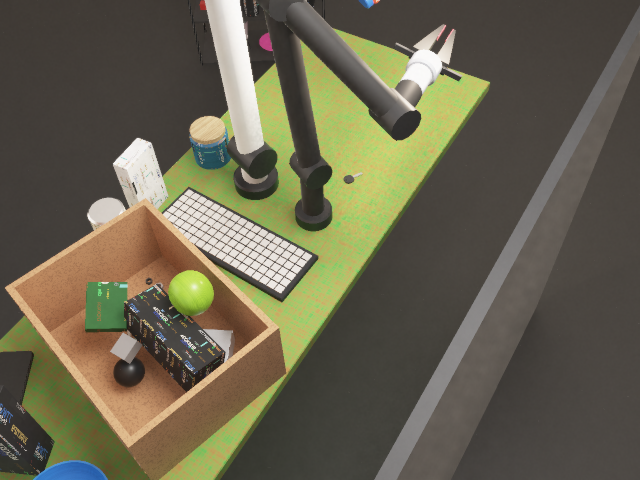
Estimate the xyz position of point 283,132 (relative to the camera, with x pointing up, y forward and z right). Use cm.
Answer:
(26.2, 168.1, -8.9)

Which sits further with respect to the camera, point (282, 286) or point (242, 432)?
point (282, 286)

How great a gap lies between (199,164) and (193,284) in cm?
49.5

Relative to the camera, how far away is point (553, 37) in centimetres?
322.9

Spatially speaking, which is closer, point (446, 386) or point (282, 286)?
point (446, 386)

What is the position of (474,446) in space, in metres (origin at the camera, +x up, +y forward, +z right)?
(-0.619, 2.064, 0.463)

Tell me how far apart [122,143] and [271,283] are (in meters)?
1.74

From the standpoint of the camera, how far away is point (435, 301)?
237.6 centimetres

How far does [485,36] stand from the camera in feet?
10.67

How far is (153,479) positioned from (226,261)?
0.46 meters

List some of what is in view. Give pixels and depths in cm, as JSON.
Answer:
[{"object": "block", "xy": [126, 348], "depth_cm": 123.0}, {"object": "keyboard", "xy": [240, 244], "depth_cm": 145.6}]

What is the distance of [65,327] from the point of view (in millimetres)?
1363

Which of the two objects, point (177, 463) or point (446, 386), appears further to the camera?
point (177, 463)

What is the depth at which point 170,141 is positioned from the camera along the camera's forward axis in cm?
289.4

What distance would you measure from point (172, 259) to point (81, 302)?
196 mm

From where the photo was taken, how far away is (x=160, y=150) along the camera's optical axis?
9.396ft

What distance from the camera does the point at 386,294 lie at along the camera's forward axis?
2400 millimetres

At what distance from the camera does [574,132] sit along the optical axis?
40.32 inches
